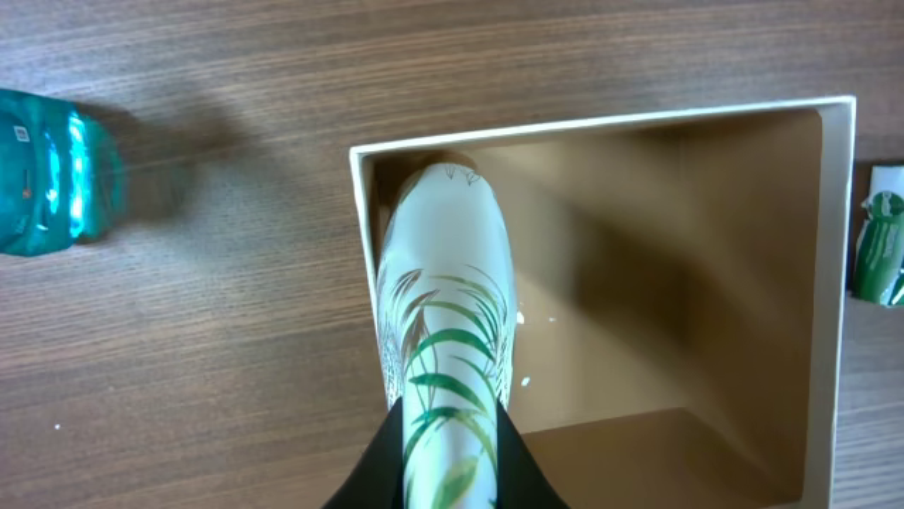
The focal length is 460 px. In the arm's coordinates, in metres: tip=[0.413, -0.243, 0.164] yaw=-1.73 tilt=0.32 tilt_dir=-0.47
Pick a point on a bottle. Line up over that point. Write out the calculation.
Bottle: at (61, 163)
Where the gripper would land: (448, 417)
Error right in the image ≈ -0.170 m
Error up in the image ≈ 0.056 m
Image right, in the arm's axes = (cos(yaw), sin(yaw)) = (cos(-1.73), sin(-1.73)) = (-0.159, -0.987)
Image up, in the arm's axes = (-sin(yaw), cos(yaw)) = (0.987, -0.159)
Move = error right × image right + error up × image up = -0.170 × (-0.159, -0.987) + 0.056 × (0.987, -0.159) = (0.082, 0.159) m
Target = tip + move = (0.413, -0.243) + (0.082, 0.159) = (0.495, -0.084) m
Length of the move = √(0.082² + 0.159²) = 0.179 m
Lined up before moving (within 0.02 m)? 0.179 ≥ 0.02, so no
